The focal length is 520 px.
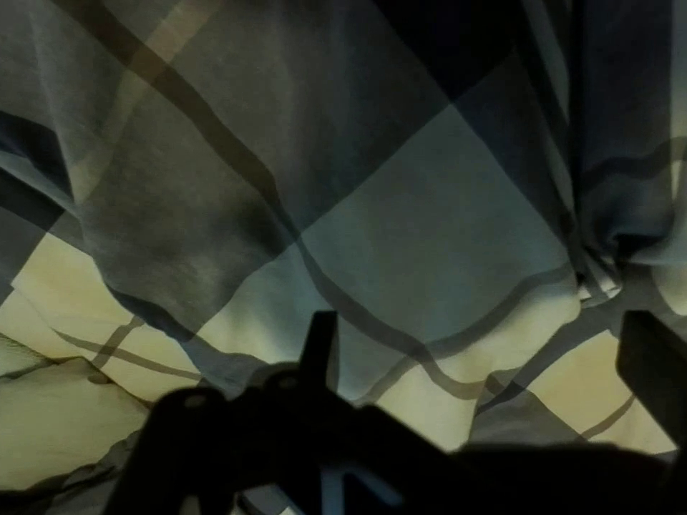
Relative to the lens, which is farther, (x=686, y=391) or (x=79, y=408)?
(x=79, y=408)

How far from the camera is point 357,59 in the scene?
0.491 ft

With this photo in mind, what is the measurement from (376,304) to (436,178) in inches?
2.15

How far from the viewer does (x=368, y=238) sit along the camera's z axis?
180 millimetres

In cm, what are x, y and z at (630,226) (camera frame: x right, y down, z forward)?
(9.9, -1.1, 17.4)

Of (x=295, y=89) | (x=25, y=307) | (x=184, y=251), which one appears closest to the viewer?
(x=295, y=89)

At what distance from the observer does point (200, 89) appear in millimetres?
176

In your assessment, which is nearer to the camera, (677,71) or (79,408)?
(677,71)

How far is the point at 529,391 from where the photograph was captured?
1.218 ft

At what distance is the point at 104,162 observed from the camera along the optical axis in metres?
0.178

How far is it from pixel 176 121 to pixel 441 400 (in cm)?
15.4

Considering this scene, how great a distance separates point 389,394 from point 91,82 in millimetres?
161

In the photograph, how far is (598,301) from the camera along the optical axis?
0.729 ft

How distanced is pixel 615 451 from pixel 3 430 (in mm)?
469

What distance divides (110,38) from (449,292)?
136mm

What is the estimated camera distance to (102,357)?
1.356ft

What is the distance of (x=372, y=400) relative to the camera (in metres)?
0.233

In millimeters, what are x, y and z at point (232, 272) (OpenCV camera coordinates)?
(-43, 6, 207)

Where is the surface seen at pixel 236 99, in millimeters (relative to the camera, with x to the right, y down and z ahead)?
(-35, -52, 175)

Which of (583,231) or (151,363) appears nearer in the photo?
(583,231)

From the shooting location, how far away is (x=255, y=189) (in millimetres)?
187

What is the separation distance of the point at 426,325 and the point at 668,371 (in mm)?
89

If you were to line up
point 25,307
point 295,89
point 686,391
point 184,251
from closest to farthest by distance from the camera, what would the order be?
point 686,391, point 295,89, point 184,251, point 25,307
